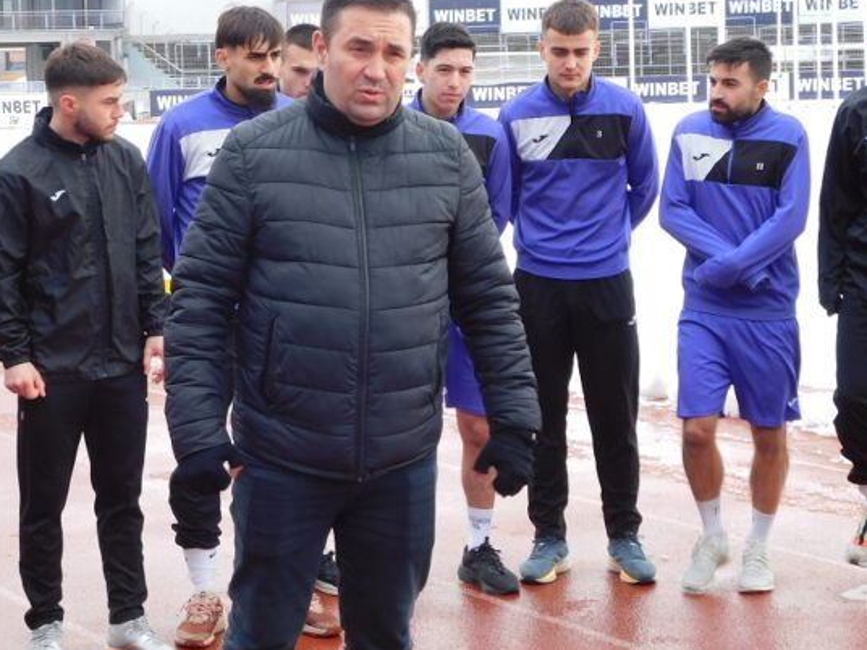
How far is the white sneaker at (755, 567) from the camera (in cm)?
676.9
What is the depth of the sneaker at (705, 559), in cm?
677.1
